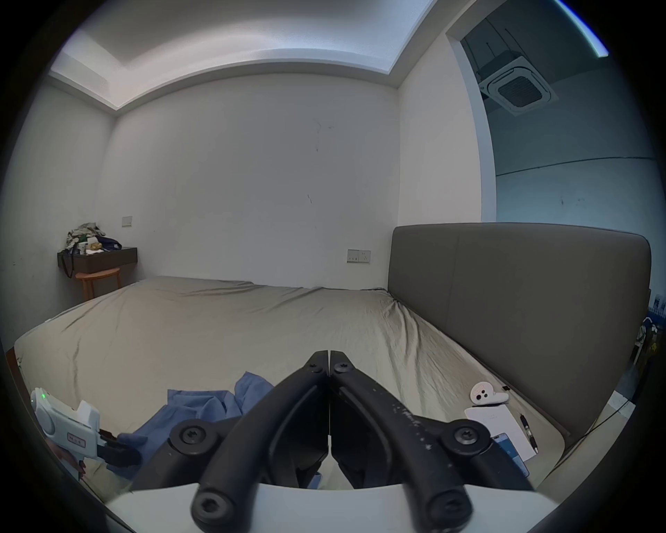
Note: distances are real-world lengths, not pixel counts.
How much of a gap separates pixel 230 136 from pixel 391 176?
4.341ft

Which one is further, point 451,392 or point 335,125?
point 335,125

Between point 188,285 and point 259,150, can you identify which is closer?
point 188,285

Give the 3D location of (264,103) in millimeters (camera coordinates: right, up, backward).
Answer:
(-558, 1331, -1181)

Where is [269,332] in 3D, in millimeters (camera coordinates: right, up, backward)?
(-257, -262, -739)

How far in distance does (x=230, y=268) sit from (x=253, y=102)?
139.7 centimetres

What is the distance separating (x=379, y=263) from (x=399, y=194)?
0.57 m

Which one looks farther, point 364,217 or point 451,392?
point 364,217

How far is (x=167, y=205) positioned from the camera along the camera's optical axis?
1.21 metres

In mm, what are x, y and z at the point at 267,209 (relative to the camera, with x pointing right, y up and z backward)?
(-476, 416, -1340)

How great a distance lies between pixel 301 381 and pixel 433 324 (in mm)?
951

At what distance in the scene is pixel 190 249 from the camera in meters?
1.30

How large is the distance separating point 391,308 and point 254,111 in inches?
70.90

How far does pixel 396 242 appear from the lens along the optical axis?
1.35m

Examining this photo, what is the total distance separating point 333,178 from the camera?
4.454ft

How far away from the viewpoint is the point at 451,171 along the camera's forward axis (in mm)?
810

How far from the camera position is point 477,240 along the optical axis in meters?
0.60

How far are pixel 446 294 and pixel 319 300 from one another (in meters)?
0.72

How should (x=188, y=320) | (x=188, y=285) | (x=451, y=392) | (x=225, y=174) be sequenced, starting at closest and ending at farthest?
(x=451, y=392)
(x=188, y=320)
(x=188, y=285)
(x=225, y=174)

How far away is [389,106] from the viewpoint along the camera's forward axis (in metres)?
1.30

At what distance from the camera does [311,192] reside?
1.36 metres

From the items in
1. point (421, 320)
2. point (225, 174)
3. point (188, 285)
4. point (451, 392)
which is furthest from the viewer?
point (225, 174)

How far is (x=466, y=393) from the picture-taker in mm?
402
